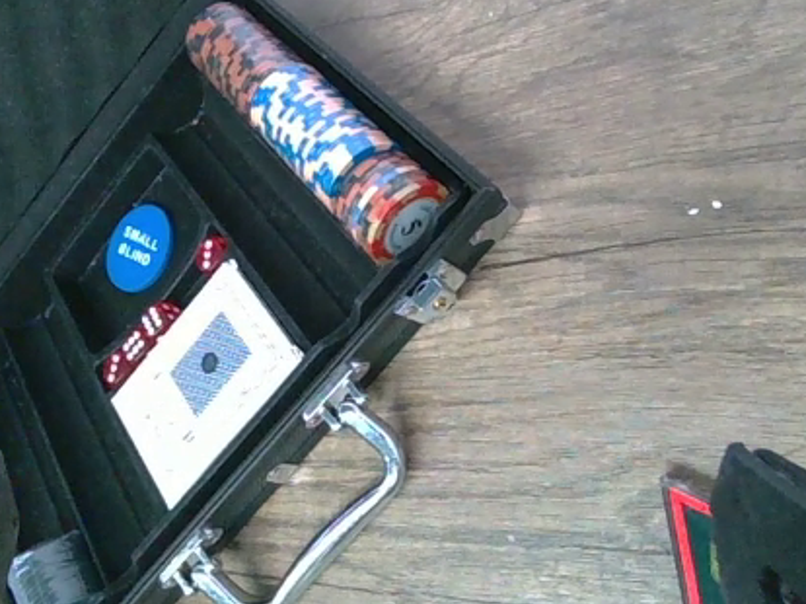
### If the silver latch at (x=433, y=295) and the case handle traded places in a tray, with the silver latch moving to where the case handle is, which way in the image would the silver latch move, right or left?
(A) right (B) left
B

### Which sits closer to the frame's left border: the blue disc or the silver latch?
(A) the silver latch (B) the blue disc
B

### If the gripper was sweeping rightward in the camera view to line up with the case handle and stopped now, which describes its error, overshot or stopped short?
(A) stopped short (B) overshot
B

